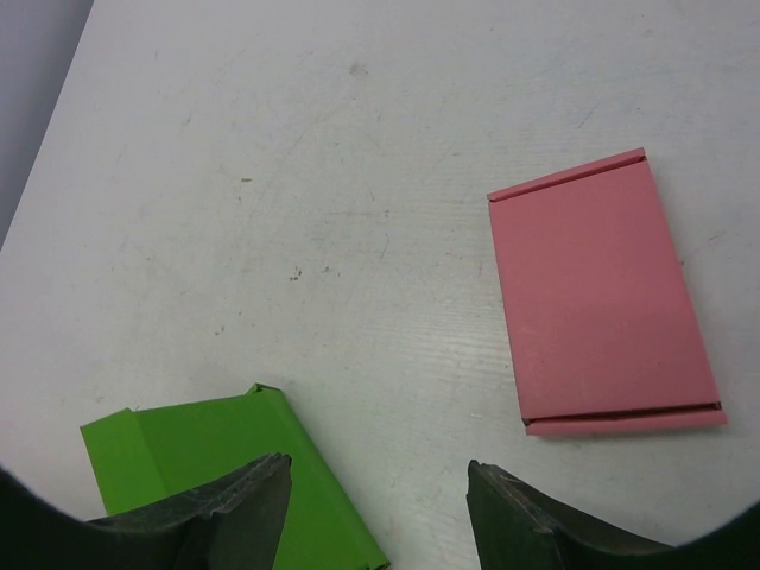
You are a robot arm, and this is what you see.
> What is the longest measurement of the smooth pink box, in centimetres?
Roughly 12.8cm
